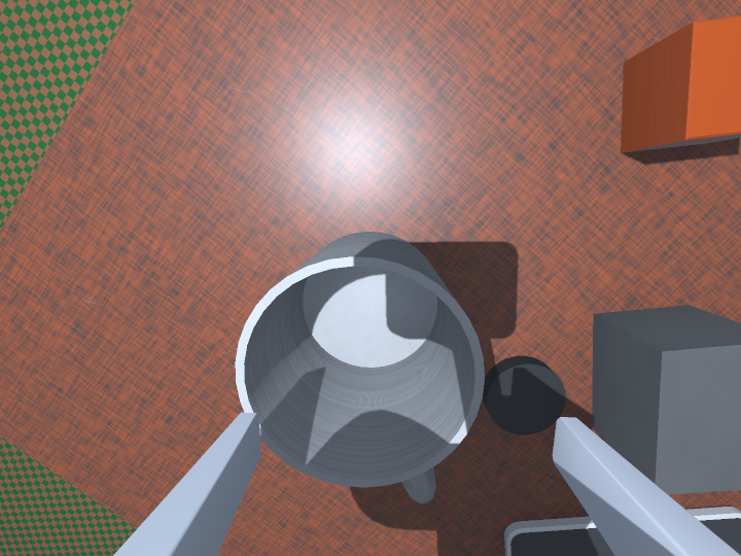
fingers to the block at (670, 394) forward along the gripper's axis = 2.0 in
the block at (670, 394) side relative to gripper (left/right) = Right
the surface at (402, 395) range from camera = 6.9 in
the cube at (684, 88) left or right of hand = Right
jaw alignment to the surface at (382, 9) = Left: 0.2 in and up: 6.3 in
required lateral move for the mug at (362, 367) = Left
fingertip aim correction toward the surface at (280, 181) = Left: 2.4 in and up: 3.1 in
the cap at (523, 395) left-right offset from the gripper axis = Right: 2.9 in
